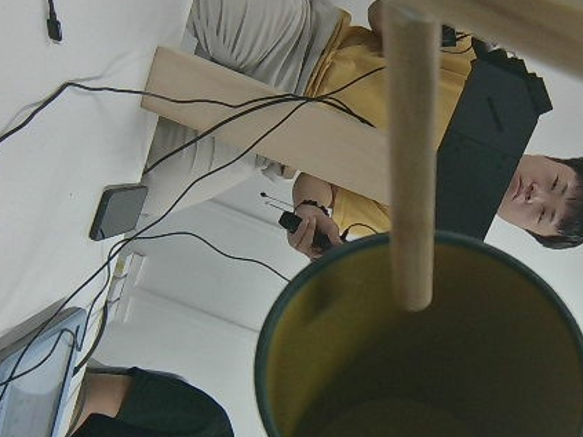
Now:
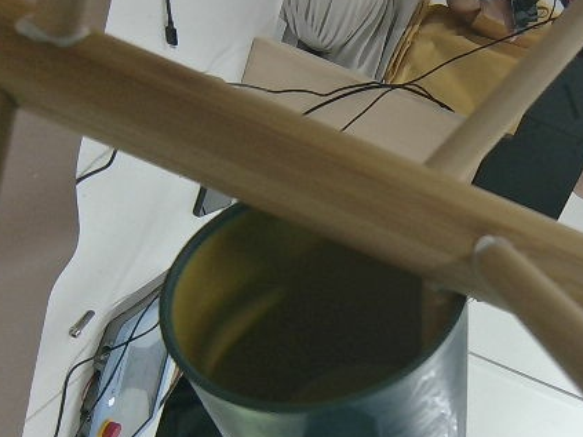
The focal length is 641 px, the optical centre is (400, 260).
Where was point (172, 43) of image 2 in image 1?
[56, 38]
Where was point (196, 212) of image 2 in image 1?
[93, 236]
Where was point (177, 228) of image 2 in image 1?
[68, 254]
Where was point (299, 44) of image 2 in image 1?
[211, 60]
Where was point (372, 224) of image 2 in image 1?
moved
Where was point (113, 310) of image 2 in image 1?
out of view
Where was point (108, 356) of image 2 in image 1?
out of view
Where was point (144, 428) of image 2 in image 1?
out of view
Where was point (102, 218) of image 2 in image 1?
out of view
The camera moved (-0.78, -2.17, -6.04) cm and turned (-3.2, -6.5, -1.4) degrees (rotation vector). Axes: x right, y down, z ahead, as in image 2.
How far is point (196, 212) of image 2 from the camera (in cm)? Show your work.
In image 1: (93, 236)
Lens distortion: small
With the camera's turn undone = (93, 236) rotated by (3.2, 6.5, 1.4) degrees = (178, 196)
Parallax in x = 178 − 196 = -18 px
Pixels from centre = 178 − 400 = -222 px
Depth = (focal length × move right − pixels from centre × move ahead) ÷ parallax = (641 × (-0.78) − (-222) × (-6.04)) ÷ (-18) = (-499.98 − 1340.88) ÷ (-18) = -1840.86 ÷ (-18) = 102.3 cm
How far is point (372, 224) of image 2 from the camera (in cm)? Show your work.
In image 1: it moved, so can't triangulate
Depth ≈ 13.6 cm
